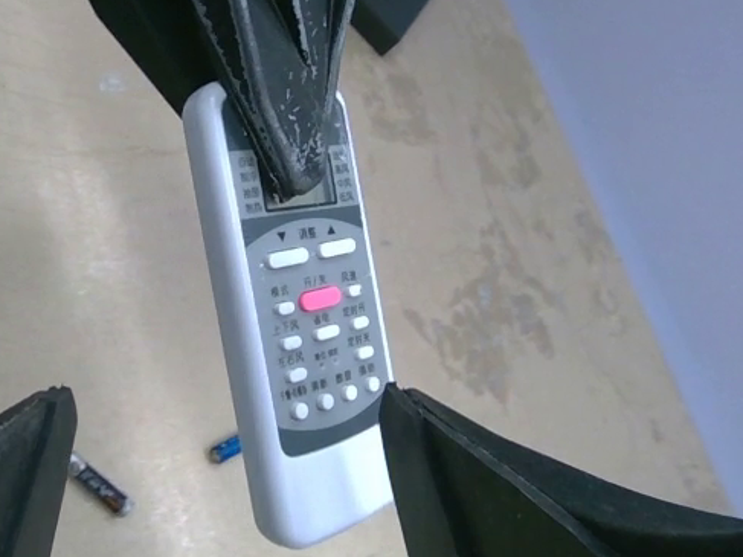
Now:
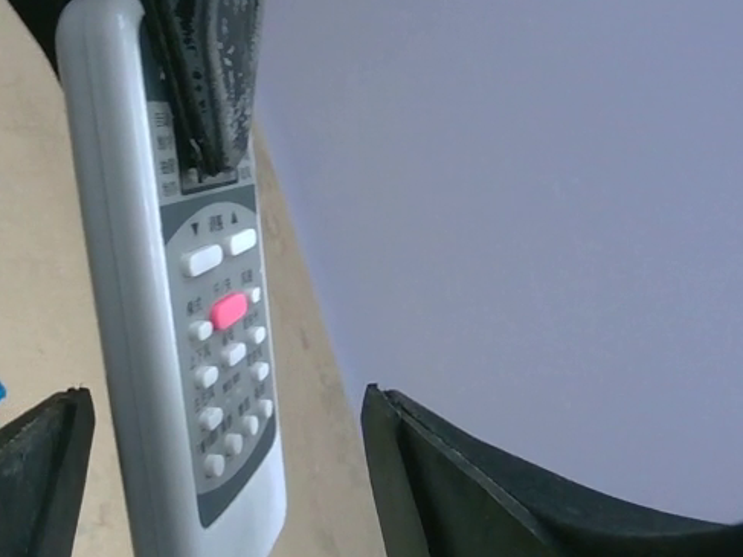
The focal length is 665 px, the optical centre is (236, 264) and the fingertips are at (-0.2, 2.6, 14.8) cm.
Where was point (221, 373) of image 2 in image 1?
[308, 343]
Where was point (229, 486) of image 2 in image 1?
[324, 433]
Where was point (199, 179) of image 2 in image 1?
[280, 200]
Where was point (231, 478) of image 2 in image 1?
[326, 427]
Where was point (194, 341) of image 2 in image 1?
[278, 315]
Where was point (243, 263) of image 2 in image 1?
[343, 265]
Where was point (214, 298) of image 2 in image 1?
[304, 287]
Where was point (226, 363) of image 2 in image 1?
[316, 337]
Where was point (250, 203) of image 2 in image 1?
[353, 220]
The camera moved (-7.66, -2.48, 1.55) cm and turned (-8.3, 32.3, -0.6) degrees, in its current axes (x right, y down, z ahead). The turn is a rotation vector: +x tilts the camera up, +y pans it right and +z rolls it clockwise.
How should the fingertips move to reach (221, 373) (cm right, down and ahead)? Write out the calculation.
Same point in image 1: (308, 343)
Lens distortion: small
Without the rotation = (308, 343) rotated by (8.3, -32.3, 0.6) degrees = (-90, 245)
Parallax in x = -90 - 221 = -311 px
Pixels from centre = -90 - 236 = -326 px
Depth = (focal length · move right - pixels from centre · move ahead) / parallax = (665 · (-7.66) - (-326) · 1.55) / (-311) = (-5093.9 - (-505.3)) / (-311) = -4588.6 / (-311) = 14.8 cm
Right of the camera = (x - centre x) · depth / focal length = (221 - 236) · 14.8 / 665 = -0.3 cm
Down from the camera = (y - centre y) · depth / focal length = (373 - 264) · 14.8 / 665 = 2.4 cm
From the fingertips = (right, down, depth) - fingertips = (-0.3, 2.4, 14.8) - (-0.2, 2.6, 14.8) = (-0.1, -0.2, 0.0) cm
Between the fingers? yes
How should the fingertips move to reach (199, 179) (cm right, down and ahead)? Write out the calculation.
Same point in image 1: (280, 200)
Lens distortion: small
Without the rotation = (280, 200) rotated by (8.3, -32.3, 0.6) degrees = (-129, 80)
Parallax in x = -129 - 199 = -328 px
Pixels from centre = -129 - 236 = -365 px
Depth = (focal length · move right - pixels from centre · move ahead) / parallax = (665 · (-7.66) - (-365) · 1.55) / (-328) = (-5093.9 - (-565.75)) / (-328) = -4528.15 / (-328) = 13.8 cm
Right of the camera = (x - centre x) · depth / focal length = (199 - 236) · 13.8 / 665 = -0.8 cm
Down from the camera = (y - centre y) · depth / focal length = (179 - 264) · 13.8 / 665 = -1.8 cm
From the fingertips = (right, down, depth) - fingertips = (-0.8, -1.8, 13.8) - (-0.2, 2.6, 14.8) = (-0.6, -4.4, -1.0) cm
Between the fingers? no
